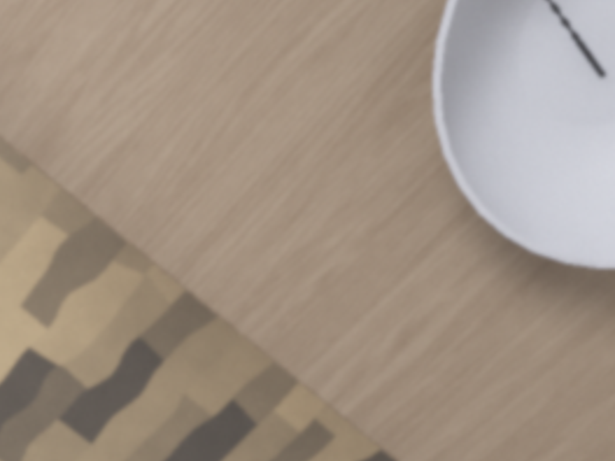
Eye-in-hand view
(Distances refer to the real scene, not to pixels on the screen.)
The distance from the spot at pixel (89, 415) to the spot at pixel (245, 43) is 90.7cm.
The estimated depth of the spot at pixel (441, 3) from the camera is 39.7cm.
For the spot at pixel (245, 227) versus the spot at pixel (89, 415), closer to the camera is the spot at pixel (245, 227).
The Euclidean distance from the spot at pixel (245, 227) to the spot at pixel (229, 175) measures 2.8cm.
Measured point to point, the spot at pixel (441, 3) and the spot at pixel (460, 420) are 22.5cm apart.
From where the picture was taken, the spot at pixel (229, 175) is about 40.6cm away.
